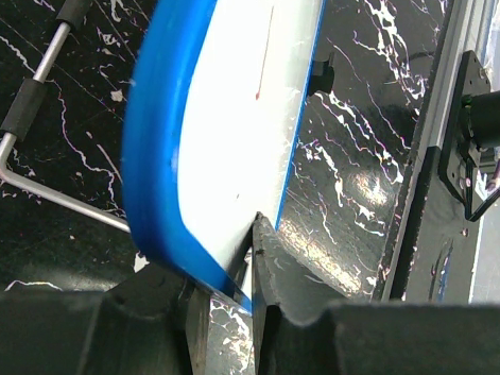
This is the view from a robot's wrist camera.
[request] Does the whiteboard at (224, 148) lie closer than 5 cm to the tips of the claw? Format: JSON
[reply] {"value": false}
